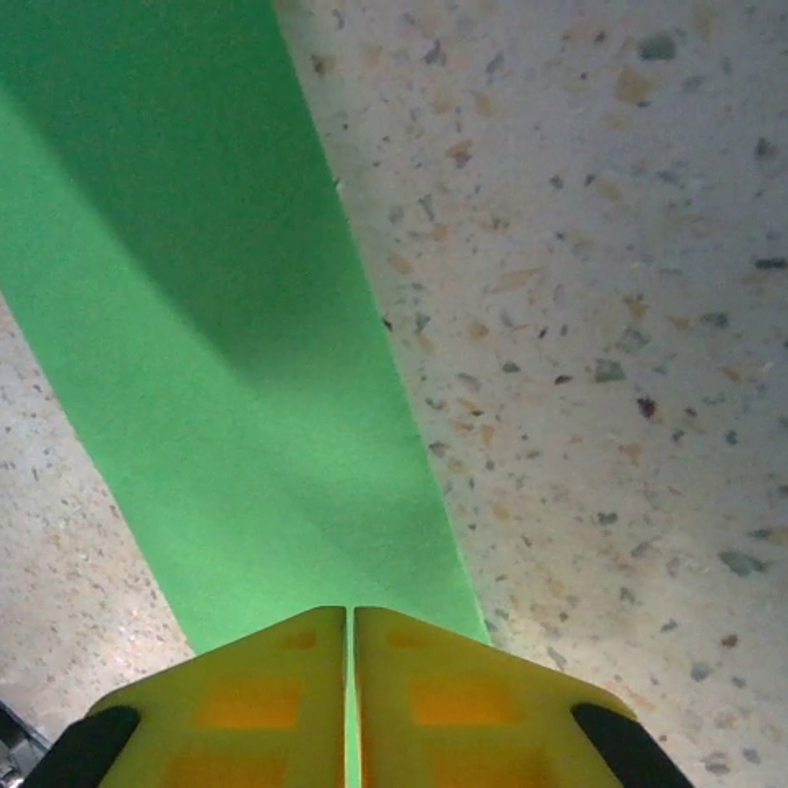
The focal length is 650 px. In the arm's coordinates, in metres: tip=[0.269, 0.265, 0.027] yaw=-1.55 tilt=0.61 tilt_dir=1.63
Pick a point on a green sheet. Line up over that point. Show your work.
Green sheet: at (125, 146)
Where the gripper would land: (406, 574)
Gap right in the image: about -0.051 m
Gap up in the image: about 0.063 m
Image right, in the arm's axes = (cos(yaw), sin(yaw)) = (cos(-1.55), sin(-1.55)) = (0.021, -1.000)
Image up, in the arm's axes = (-sin(yaw), cos(yaw)) = (1.000, 0.021)
Move = gap right * image right + gap up * image up = -0.051 * (0.021, -1.000) + 0.063 * (1.000, 0.021) = (0.062, 0.052) m
New position = tip + move = (0.269, 0.265) + (0.062, 0.052) = (0.331, 0.317) m
Distance to move = sqrt(0.062^2 + 0.052^2) = 0.081 m
Already lined up (within 0.02 m)? 0.081 >= 0.02, so no
